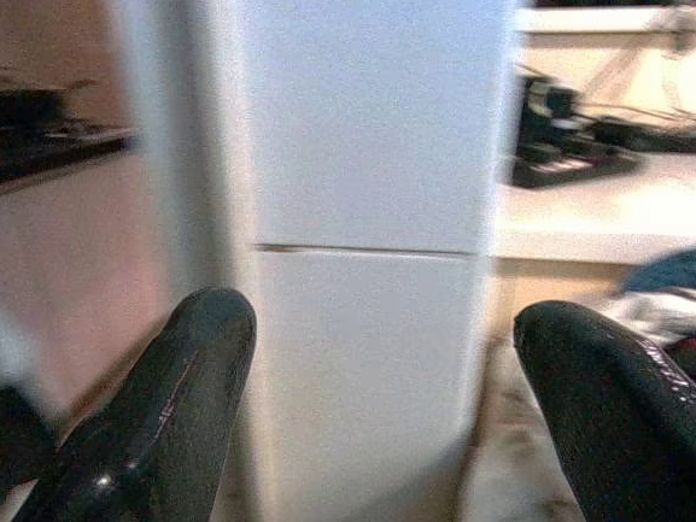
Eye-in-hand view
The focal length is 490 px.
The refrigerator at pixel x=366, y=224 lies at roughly 27 cm from the camera.
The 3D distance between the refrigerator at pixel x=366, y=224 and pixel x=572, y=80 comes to 78 cm.
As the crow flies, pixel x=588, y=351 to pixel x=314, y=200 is 21 cm.
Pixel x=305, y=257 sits 28 cm from the camera.
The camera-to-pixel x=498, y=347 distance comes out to 35 cm.
